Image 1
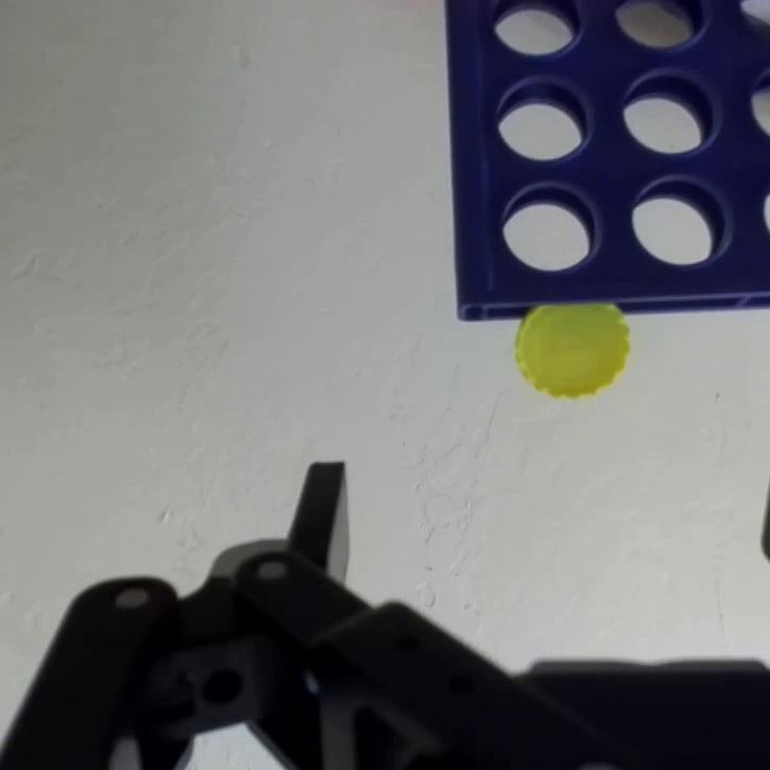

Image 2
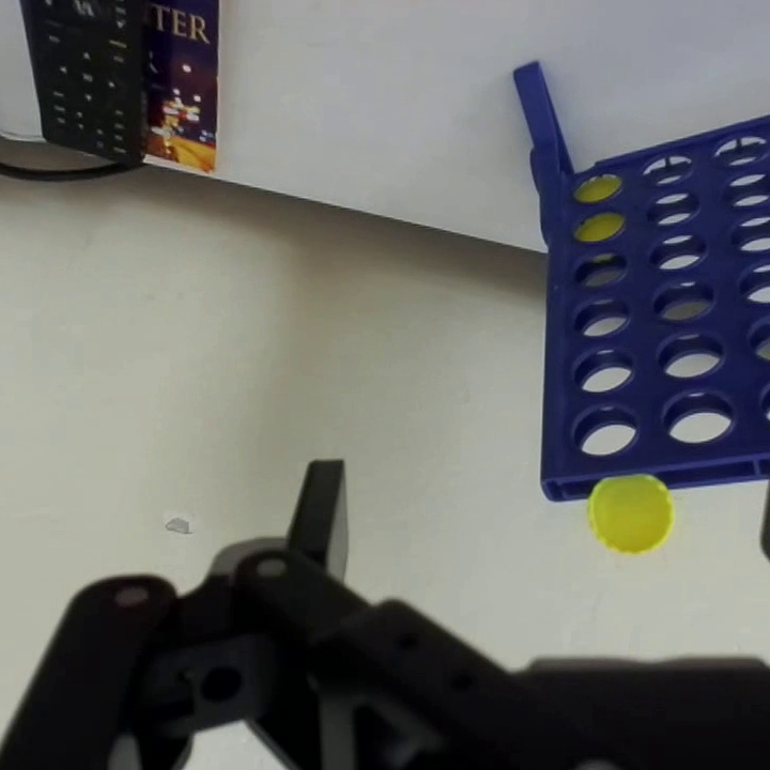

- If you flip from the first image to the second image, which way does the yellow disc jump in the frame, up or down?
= down
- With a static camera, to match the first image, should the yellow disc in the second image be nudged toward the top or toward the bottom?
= toward the top
